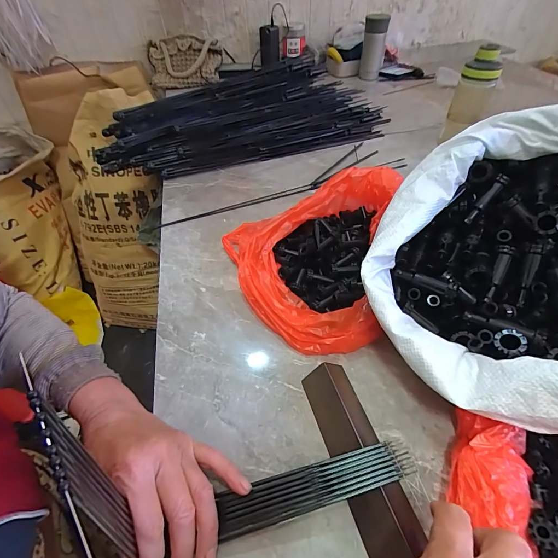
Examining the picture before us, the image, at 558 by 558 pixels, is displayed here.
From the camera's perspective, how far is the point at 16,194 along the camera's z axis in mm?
1222

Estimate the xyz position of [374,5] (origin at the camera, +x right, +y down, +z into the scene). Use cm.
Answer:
(37.1, -106.9, 122.7)

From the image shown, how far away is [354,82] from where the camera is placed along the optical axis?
3.747ft

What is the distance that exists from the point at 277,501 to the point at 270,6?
1471 millimetres

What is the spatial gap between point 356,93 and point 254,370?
0.83m

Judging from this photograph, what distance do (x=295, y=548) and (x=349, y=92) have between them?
3.228 feet

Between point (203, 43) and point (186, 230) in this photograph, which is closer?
point (186, 230)

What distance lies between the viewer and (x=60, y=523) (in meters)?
0.38

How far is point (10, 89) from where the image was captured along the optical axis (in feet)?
3.90

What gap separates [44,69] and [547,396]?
1.68 metres

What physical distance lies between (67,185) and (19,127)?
29.1 cm

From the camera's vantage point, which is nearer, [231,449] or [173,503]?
[173,503]

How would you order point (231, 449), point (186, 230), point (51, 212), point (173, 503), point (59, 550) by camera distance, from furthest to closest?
point (51, 212)
point (186, 230)
point (59, 550)
point (231, 449)
point (173, 503)

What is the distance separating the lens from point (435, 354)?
0.30 meters

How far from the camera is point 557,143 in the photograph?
1.181ft

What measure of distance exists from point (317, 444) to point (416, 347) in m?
0.13

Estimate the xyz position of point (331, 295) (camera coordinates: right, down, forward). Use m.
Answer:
(0.065, 0.020, 0.403)

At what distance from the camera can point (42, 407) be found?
1.029 feet

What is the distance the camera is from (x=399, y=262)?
379mm

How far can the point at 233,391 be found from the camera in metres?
0.35

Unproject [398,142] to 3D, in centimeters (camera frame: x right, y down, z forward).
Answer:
(29.1, -33.5, 78.1)

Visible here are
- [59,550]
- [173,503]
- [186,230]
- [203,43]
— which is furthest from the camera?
[203,43]

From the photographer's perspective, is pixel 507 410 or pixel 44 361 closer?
pixel 507 410
